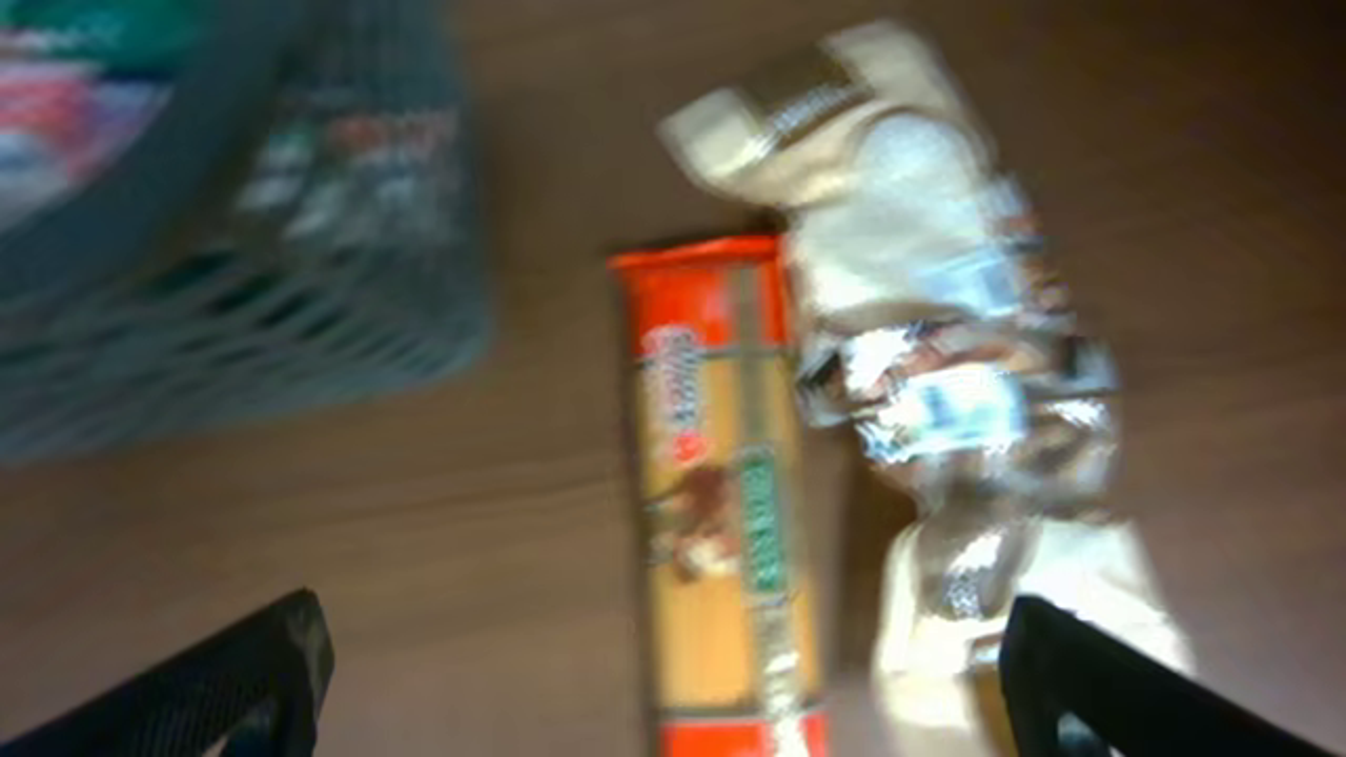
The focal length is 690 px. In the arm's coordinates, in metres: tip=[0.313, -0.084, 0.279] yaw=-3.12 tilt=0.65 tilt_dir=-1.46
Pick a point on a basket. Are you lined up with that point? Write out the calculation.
Basket: pixel (245, 284)
Where the gripper would land if lowered straight down: (700, 555)
Error right in the image ≈ -0.126 m
Error up in the image ≈ 0.079 m
Image right, in the arm's axes = (cos(yaw), sin(yaw)) = (cos(-3.12), sin(-3.12)) = (-1.000, -0.022)
Image up, in the arm's axes = (-sin(yaw), cos(yaw)) = (0.022, -1.000)
Move = error right * image right + error up * image up = -0.126 * (-1.000, -0.022) + 0.079 * (0.022, -1.000) = (0.128, -0.076) m
Goal = tip + move = (0.313, -0.084) + (0.128, -0.076) = (0.441, -0.160) m
Distance to move = sqrt(0.128^2 + (-0.076)^2) = 0.149 m
Lined up (within 0.02 m)? 0.149 >= 0.02, so no
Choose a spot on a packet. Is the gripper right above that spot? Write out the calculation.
Packet: pixel (718, 434)
Where the gripper would land if lowered straight down: (700, 555)
Error right in the image ≈ 0.009 m
Error up in the image ≈ 0.061 m
Image right, in the arm's axes = (cos(yaw), sin(yaw)) = (cos(-3.12), sin(-3.12)) = (-1.000, -0.022)
Image up, in the arm's axes = (-sin(yaw), cos(yaw)) = (0.022, -1.000)
Move = error right * image right + error up * image up = 0.009 * (-1.000, -0.022) + 0.061 * (0.022, -1.000) = (-0.008, -0.061) m
Goal = tip + move = (0.313, -0.084) + (-0.008, -0.061) = (0.305, -0.145) m
Distance to move = sqrt((-0.008)^2 + (-0.061)^2) = 0.062 m
Lined up (within 0.02 m)? 0.062 >= 0.02, so no
